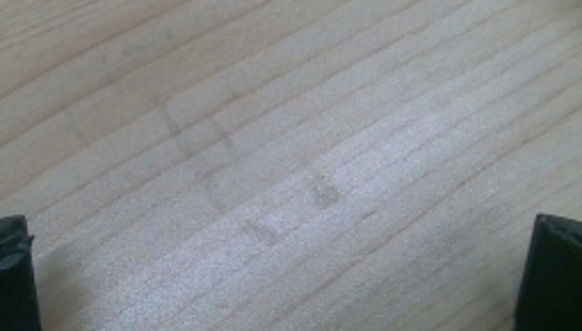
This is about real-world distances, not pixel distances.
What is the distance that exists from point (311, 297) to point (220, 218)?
0.083ft

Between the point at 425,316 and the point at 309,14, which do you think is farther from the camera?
the point at 309,14

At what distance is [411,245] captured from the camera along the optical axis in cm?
10.8

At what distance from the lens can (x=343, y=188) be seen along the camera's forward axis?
111mm

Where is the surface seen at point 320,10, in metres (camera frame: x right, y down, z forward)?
(0.007, -0.039, 0.130)

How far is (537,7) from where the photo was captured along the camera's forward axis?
13.8 cm

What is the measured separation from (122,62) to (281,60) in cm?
3.9

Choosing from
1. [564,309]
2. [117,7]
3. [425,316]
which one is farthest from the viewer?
[117,7]

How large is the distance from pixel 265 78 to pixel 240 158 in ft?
0.071

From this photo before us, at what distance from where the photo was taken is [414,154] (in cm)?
11.7

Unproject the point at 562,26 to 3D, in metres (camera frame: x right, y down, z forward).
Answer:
(0.067, -0.034, 0.136)

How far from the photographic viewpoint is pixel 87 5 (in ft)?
0.405

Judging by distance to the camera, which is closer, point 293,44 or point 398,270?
point 398,270

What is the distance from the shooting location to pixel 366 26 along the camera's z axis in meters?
0.130

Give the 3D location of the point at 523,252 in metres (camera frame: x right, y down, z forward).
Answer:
(0.048, 0.019, 0.110)

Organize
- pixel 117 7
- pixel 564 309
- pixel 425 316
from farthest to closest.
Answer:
pixel 117 7
pixel 425 316
pixel 564 309

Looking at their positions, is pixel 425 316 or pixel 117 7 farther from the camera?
pixel 117 7

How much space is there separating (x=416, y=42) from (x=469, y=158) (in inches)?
1.27

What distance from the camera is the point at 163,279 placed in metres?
0.098

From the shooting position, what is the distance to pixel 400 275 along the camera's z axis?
0.344ft

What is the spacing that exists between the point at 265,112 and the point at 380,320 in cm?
5.2

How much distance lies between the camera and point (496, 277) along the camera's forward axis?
0.107m
